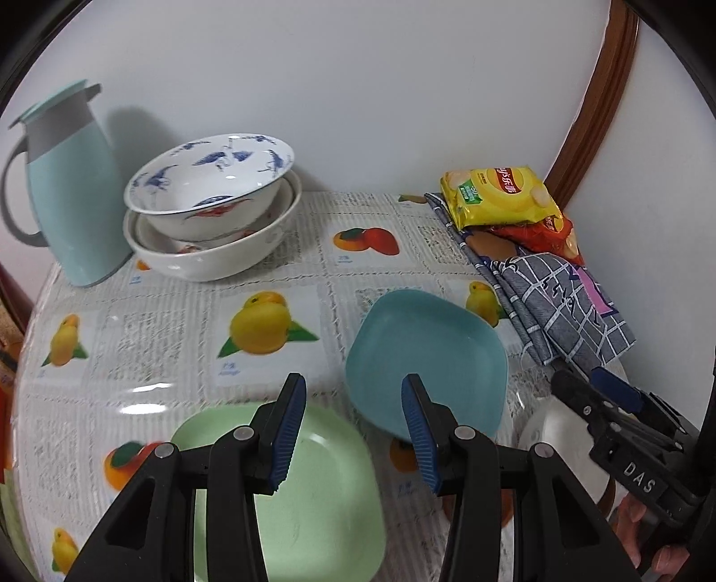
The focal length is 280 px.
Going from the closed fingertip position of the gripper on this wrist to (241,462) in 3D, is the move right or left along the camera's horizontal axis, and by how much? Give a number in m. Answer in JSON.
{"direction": "left", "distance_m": 0.031}

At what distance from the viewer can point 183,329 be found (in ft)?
0.727

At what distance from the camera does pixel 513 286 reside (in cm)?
28.6

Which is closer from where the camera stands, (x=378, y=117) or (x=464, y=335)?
(x=464, y=335)

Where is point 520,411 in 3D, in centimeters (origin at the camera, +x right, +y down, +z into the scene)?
(17.1, 10.3, 23.2)

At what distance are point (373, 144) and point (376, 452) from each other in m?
0.395

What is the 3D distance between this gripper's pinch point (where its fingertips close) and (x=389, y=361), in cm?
11.2

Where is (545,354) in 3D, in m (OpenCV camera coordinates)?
(0.219, 0.049, 0.256)

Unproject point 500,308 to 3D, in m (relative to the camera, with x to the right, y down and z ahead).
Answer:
(0.185, -0.004, 0.311)

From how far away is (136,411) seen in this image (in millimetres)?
168

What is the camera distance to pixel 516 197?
1.074ft

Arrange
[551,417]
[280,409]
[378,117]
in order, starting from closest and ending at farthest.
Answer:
1. [280,409]
2. [551,417]
3. [378,117]

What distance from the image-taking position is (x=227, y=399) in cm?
19.3

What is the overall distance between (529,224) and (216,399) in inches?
18.85

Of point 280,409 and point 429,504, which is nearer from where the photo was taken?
point 280,409

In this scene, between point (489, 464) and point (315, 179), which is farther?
point (315, 179)

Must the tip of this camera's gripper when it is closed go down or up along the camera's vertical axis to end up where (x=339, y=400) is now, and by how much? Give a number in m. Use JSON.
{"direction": "down", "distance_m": 0.037}

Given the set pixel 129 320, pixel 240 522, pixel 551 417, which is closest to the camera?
pixel 240 522

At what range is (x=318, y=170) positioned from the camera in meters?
0.369

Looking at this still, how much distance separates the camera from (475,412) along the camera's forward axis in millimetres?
217

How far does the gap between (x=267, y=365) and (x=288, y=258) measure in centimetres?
12.8

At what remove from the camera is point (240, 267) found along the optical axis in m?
0.240

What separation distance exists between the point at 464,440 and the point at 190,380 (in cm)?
21.1

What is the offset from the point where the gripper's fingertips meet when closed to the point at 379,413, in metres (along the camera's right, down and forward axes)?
(0.021, 0.045, 0.074)

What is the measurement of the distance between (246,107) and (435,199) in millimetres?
318

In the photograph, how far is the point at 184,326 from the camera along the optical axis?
0.733ft

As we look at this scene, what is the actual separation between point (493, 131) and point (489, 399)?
447 millimetres
